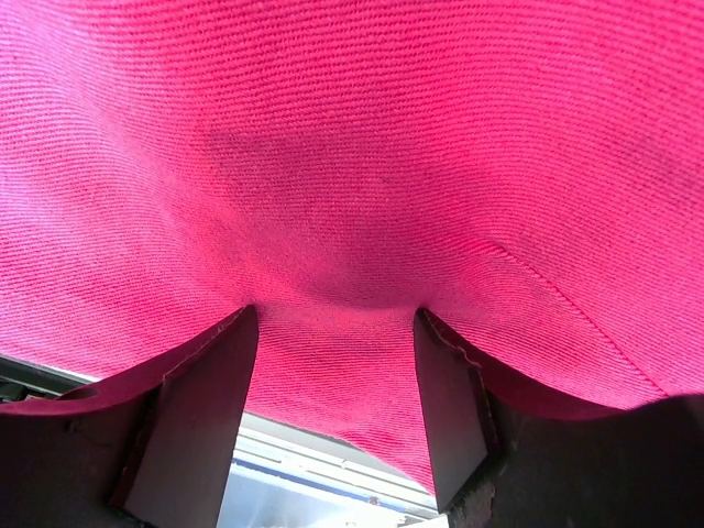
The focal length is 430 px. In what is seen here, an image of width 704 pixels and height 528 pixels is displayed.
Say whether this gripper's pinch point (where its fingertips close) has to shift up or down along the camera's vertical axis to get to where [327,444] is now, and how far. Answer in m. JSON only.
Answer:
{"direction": "down", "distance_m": 0.095}

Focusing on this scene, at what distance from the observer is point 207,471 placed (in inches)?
3.86

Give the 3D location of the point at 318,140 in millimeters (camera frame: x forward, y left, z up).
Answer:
(100, 8, 30)

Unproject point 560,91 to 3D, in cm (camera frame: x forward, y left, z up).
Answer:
(9.2, -4.5, 3.9)

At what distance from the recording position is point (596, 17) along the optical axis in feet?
0.27

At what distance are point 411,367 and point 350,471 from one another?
175 millimetres

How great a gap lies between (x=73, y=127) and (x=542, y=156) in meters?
0.12

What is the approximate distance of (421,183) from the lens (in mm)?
108

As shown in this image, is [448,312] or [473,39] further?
[448,312]

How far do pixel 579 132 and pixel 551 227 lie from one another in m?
0.03

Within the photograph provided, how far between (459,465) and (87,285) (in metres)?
0.13

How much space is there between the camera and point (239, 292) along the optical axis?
14.6 cm

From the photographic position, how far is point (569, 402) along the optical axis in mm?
70

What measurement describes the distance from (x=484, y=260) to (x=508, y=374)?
49 mm

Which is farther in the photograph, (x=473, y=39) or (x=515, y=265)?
(x=515, y=265)

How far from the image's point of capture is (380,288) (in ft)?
0.45

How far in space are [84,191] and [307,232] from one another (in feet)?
0.21

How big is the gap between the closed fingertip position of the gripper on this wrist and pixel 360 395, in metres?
0.04

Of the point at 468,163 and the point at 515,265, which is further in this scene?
the point at 515,265

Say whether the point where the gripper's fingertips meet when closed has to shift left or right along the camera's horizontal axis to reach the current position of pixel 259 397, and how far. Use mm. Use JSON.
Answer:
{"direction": "left", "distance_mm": 32}

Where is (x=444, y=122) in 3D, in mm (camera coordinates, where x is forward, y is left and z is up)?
(97, -21, 33)

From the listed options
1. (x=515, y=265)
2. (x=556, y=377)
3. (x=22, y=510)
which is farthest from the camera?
(x=556, y=377)

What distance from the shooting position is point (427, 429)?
12.0cm

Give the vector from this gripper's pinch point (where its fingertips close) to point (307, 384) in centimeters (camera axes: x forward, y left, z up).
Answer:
(2.4, 1.2, -2.9)

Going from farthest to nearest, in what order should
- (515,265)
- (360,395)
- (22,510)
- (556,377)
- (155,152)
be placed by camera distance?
(360,395), (556,377), (515,265), (155,152), (22,510)

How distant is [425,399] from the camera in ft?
0.40

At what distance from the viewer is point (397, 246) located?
12.4 cm
